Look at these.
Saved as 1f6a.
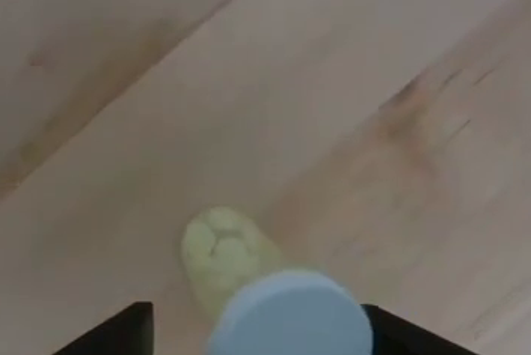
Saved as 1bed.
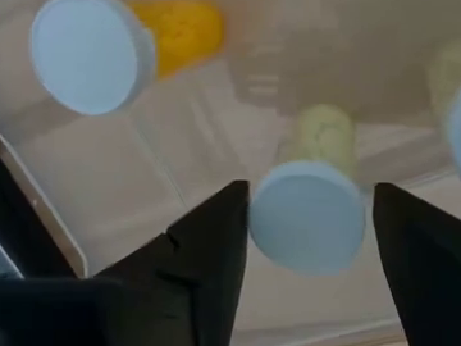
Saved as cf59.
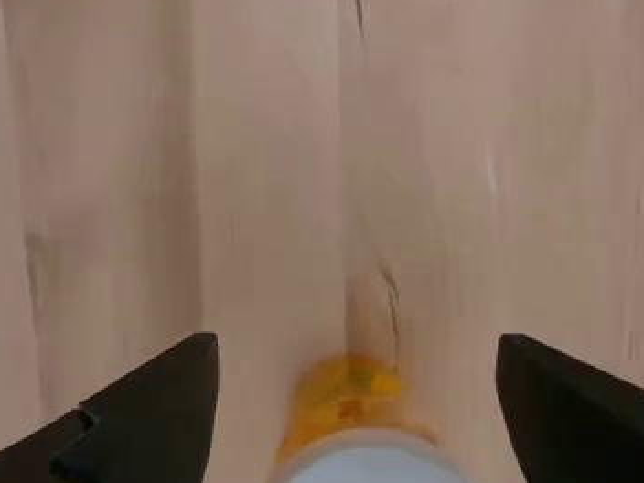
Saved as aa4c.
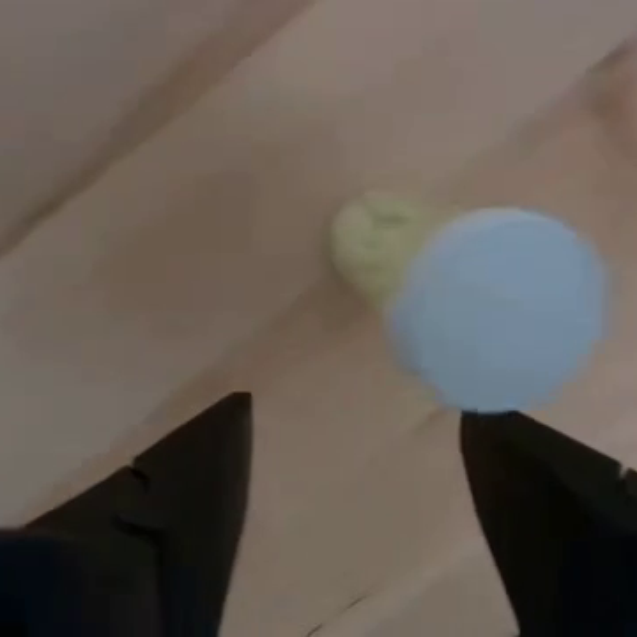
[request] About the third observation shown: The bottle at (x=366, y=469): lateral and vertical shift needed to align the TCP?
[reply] left by 0 mm, down by 19 mm
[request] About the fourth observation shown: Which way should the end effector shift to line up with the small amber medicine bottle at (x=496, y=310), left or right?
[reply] right
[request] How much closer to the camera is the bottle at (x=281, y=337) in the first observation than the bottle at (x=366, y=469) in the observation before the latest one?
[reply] 29 mm
